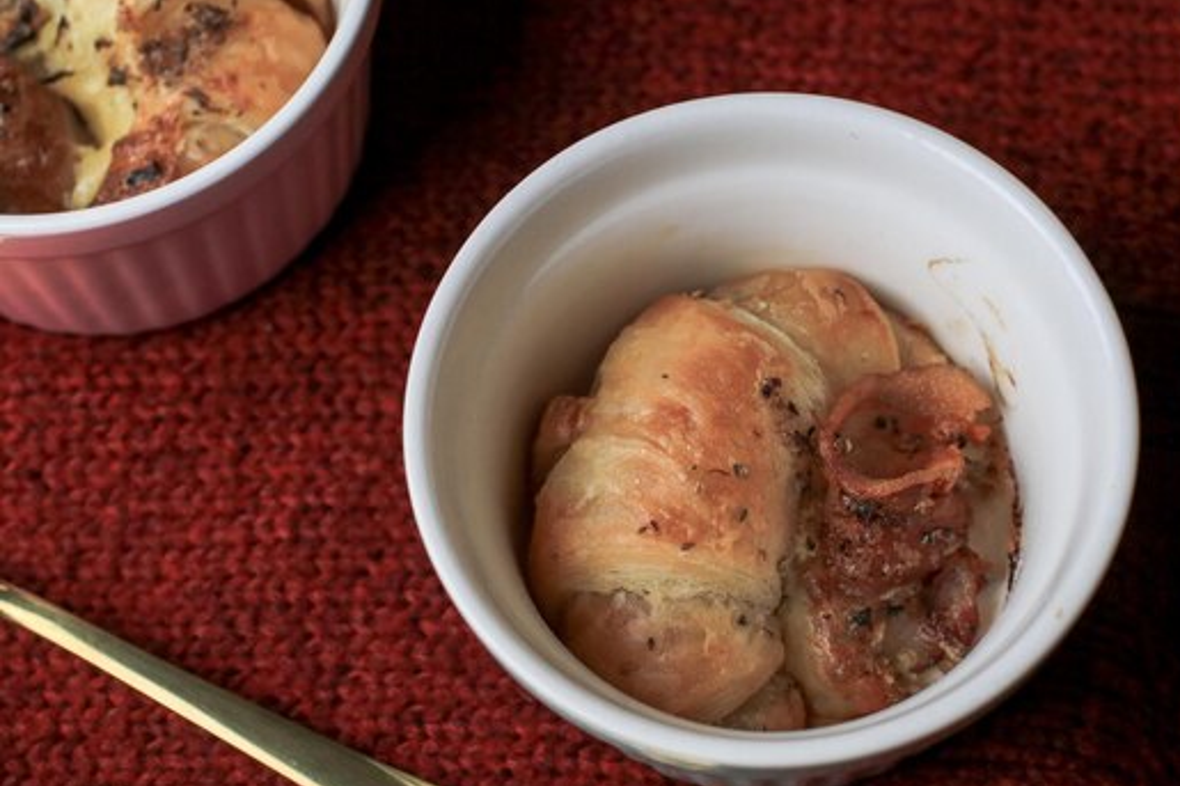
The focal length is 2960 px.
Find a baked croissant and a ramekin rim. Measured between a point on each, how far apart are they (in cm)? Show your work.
Baked croissant: pixel (768, 505), depth: about 37.0 cm
Ramekin rim: pixel (713, 739), depth: about 34.6 cm
Gap across the image: about 2.8 cm
Depth gap = 37.0 - 34.6 = 2.4 cm
Distance = sqrt(gap across the image^2 + depth gap^2) = sqrt(2.8^2 + 2.4^2) = 3.7 cm
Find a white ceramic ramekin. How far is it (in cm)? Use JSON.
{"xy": [720, 232], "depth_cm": 39.1}
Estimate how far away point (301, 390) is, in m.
0.418
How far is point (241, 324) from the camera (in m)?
0.423
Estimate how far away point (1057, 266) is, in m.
0.367
